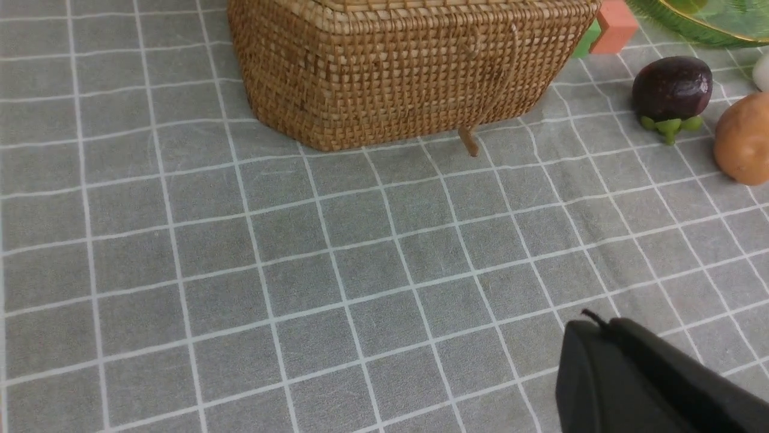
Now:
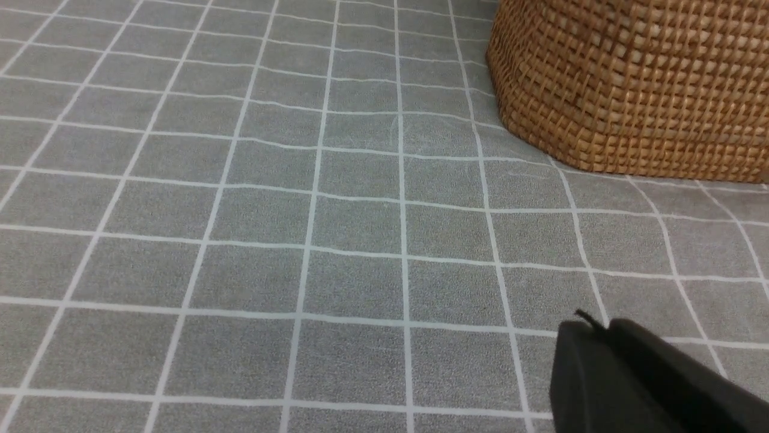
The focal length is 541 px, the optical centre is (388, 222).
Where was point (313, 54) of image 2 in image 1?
[54, 67]
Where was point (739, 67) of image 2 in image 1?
[419, 69]
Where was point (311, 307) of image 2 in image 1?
[109, 350]
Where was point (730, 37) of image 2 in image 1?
[405, 52]
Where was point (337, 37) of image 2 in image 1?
[75, 37]
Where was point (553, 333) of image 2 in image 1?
[303, 312]
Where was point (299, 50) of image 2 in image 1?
[38, 66]
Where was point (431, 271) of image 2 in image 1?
[205, 287]
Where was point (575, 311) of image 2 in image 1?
[319, 290]
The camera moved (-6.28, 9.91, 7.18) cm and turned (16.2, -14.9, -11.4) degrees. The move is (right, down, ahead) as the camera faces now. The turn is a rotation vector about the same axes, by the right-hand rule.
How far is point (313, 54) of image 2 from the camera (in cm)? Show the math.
In image 1: (54, 67)
Lens distortion: small
Without the rotation = (54, 67) rotated by (-16.2, 14.9, 11.4) degrees = (252, 191)
Disparity in y = 191 - 54 = 137 px
Pixels from centre = 191 - 222 = -31 px
Depth = (focal length * move down - pixels from centre * move ahead) / disparity = (541 * 9.91 - (-31) * 7.18) / 137 = (5361.31 - (-222.58)) / 137 = 5583.89 / 137 = 40.8 cm
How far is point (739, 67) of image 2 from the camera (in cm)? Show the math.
In image 1: (419, 69)
Lens distortion: small
Without the rotation = (419, 69) rotated by (-16.2, 14.9, 11.4) degrees = (577, 245)
Disparity in y = 245 - 67 = 178 px
Pixels from centre = 245 - 222 = 23 px
Depth = (focal length * move down - pixels from centre * move ahead) / disparity = (541 * 9.91 - 23 * 7.18) / 178 = (5361.31 - 165.14) / 178 = 5196.17 / 178 = 29.2 cm
